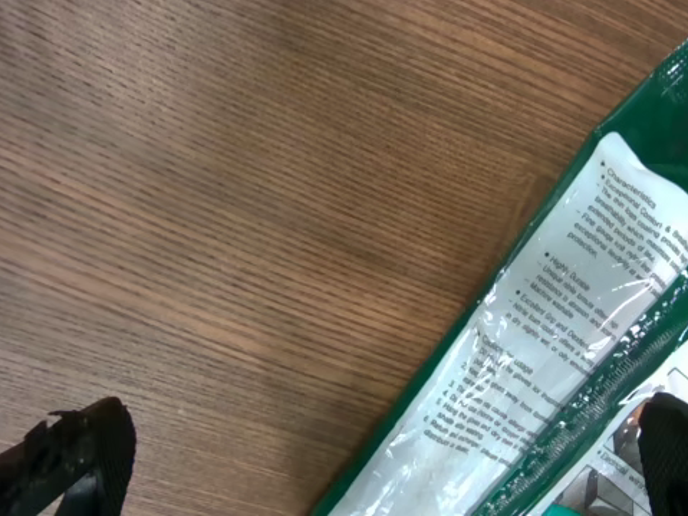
[INFO] fingertip-to-packet at [628, 278] lateral offset: 8 cm right.
[INFO] tool tip to the packet at [628, 278] along axis: 6 cm.
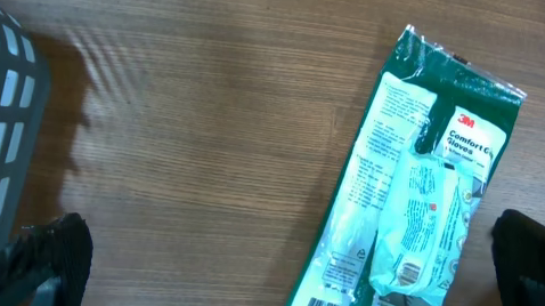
[INFO] fingertip-to-package at [440, 114] lateral offset: 12 cm right.
[INFO] tool tip to the package at [440, 114] along axis: 22 cm.
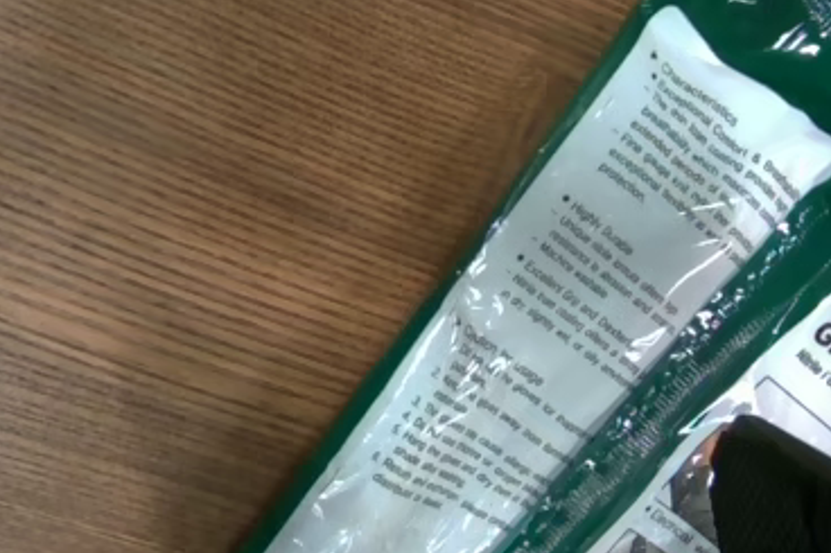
[INFO] fingertip-to-packet at [764, 251] lateral offset: 9 cm right.
[INFO] tool tip to the packet at [764, 251] along axis: 6 cm.
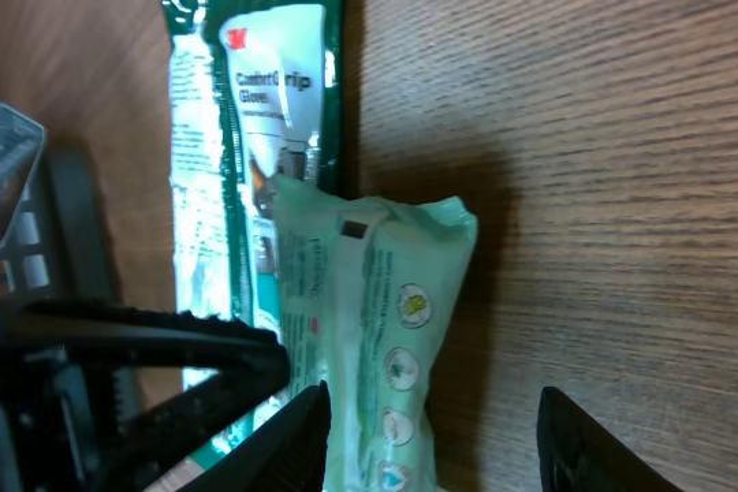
[INFO] fingertip-to-packet at [256, 47] lateral offset: 7 cm left.
[INFO] tool tip to the packet at [256, 47] along axis: 12 cm.
